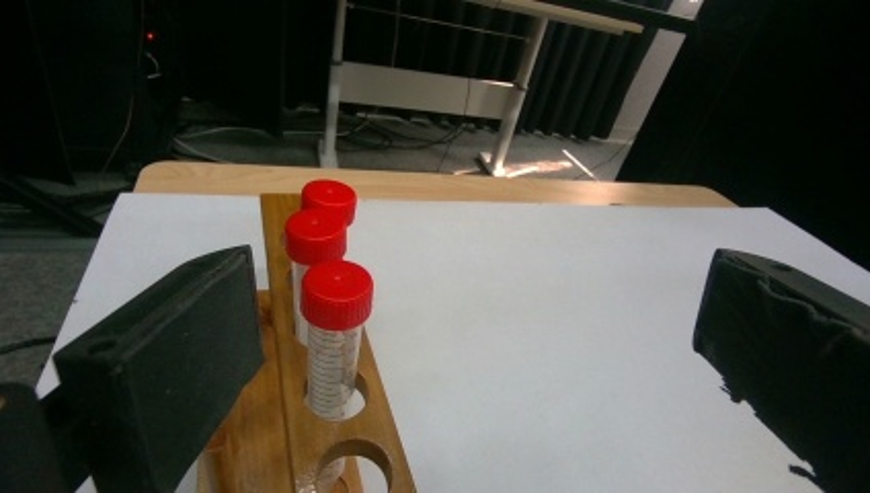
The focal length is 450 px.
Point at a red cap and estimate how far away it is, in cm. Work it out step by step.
Location: (337, 280)
Edges: (302, 294), (372, 294)
Apparent size = 372 − 302 = 70 px
Real size ≈ 2.0 cm
Depth = focal length × real size ÷ apparent size = 450 × 2.0 ÷ 70 = 12.9 cm
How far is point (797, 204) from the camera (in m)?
1.153
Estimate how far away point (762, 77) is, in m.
1.225
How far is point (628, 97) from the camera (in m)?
2.622
